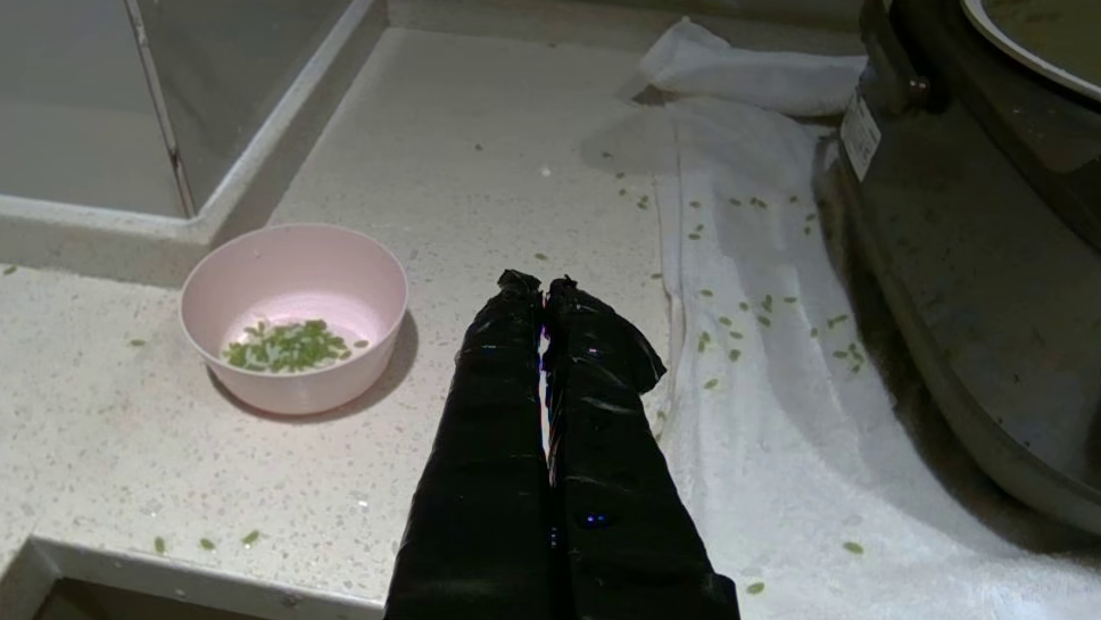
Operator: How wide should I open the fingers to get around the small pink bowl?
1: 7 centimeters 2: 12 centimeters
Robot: 2: 12 centimeters
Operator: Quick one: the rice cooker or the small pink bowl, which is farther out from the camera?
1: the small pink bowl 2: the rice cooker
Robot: 1: the small pink bowl
